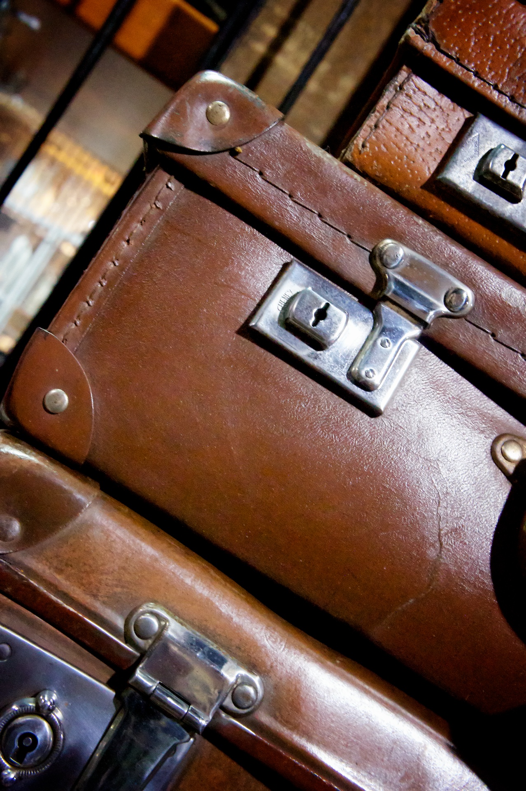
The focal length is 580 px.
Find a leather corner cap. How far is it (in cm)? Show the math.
Location: (213, 122)
Opposite edges: (147, 127), (278, 111)
Apparent size = sqrt((278 - 147)^2 + (127 - 111)^2) = 132 px
Physical size: about 4.3 cm
Depth = focal length * physical size / apparent size = 580 * 4.3 / 132 = 18.9 cm
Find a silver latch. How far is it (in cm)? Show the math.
Location: (358, 327)
Opposite edges: (250, 326), (473, 297)
Apparent size = sqrt((473 - 250)^2 + (326 - 297)^2) = 225 px
Physical size: about 7.4 cm
Depth = focal length * physical size / apparent size = 580 * 7.4 / 225 = 19.1 cm
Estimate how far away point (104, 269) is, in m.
0.19
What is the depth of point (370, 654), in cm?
19.8
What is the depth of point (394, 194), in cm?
20.0
